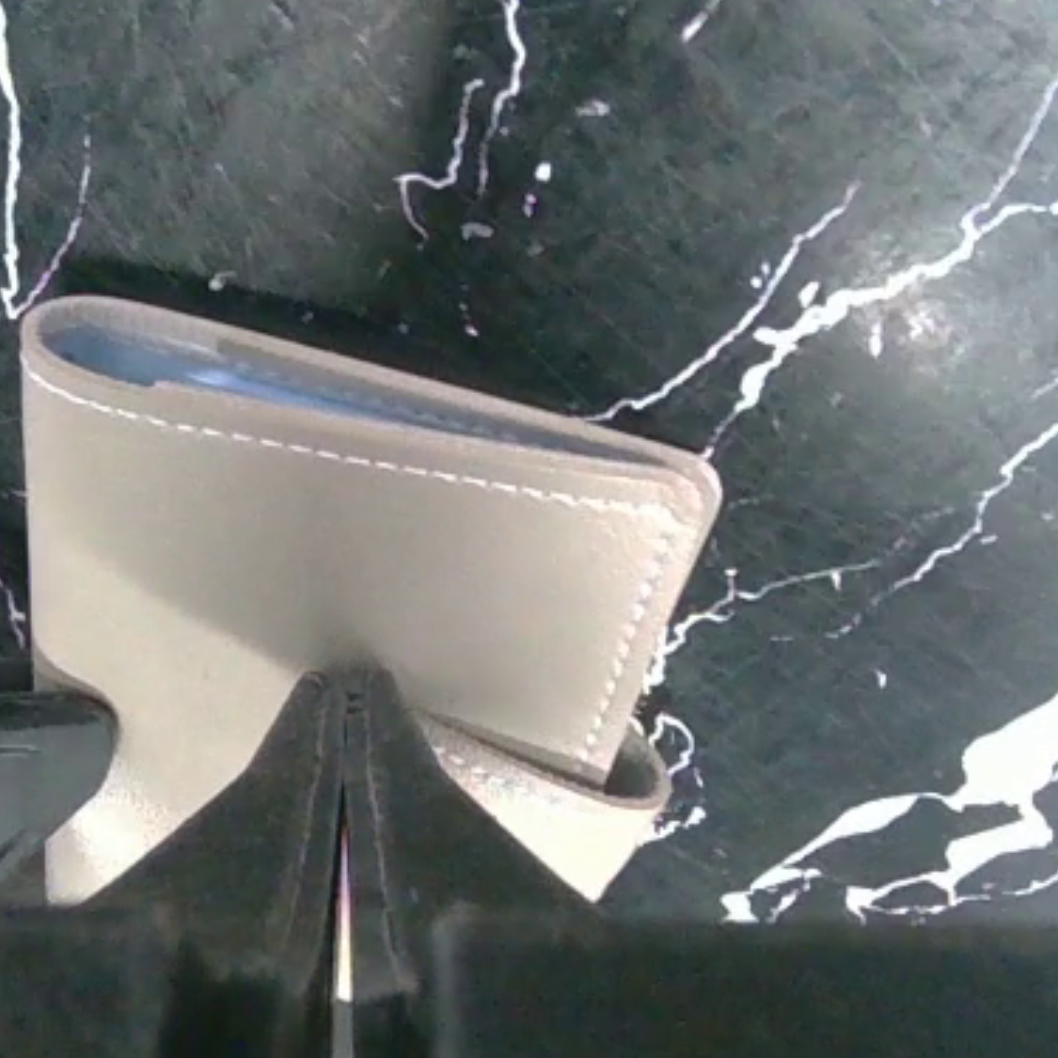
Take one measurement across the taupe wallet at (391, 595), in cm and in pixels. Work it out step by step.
Real size ≈ 8.1 cm
Edge pixels: (31, 599), (677, 593)
Size in pixels = √((677 − 31)² + (599 − 593)²) = 646 px
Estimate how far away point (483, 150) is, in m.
0.119
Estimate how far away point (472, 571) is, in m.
0.138
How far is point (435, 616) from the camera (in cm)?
14.3
